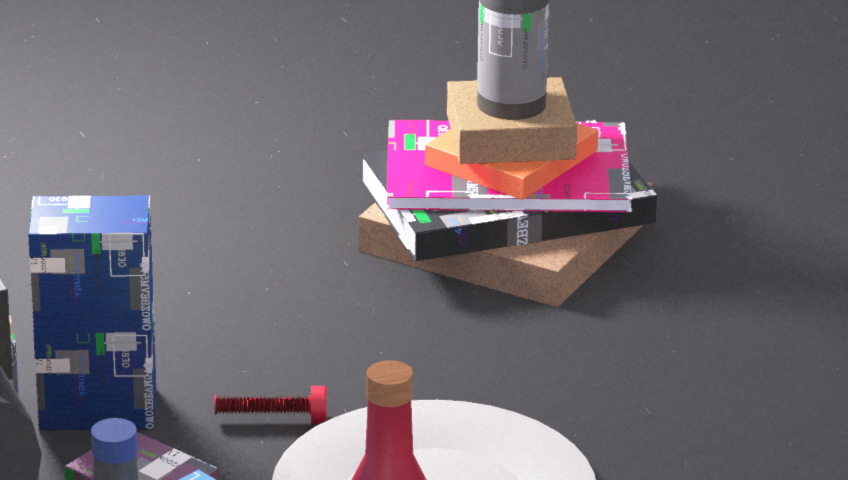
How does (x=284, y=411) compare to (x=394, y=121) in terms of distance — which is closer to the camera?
(x=284, y=411)

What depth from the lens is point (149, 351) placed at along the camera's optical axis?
2.74 m

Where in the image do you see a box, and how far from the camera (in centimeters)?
(511, 135), 295.7 centimeters

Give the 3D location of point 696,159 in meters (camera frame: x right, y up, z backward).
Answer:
(0.247, 0.073, -3.184)

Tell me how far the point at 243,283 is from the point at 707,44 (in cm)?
63.4

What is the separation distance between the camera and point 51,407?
9.065 feet

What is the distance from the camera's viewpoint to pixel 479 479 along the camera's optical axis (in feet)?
8.89

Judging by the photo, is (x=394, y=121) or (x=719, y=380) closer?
(x=719, y=380)

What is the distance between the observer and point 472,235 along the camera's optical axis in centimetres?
295.0

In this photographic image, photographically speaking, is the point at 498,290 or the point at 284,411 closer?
the point at 284,411

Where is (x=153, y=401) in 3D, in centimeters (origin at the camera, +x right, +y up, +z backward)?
(-21.3, -12.7, -277.2)

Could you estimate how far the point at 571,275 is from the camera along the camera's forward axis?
2.96m

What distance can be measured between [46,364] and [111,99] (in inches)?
22.87

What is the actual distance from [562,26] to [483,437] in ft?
2.52

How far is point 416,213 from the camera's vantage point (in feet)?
9.71

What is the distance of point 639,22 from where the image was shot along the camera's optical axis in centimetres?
343.3

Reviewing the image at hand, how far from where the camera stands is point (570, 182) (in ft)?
9.79

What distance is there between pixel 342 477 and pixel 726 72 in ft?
2.62
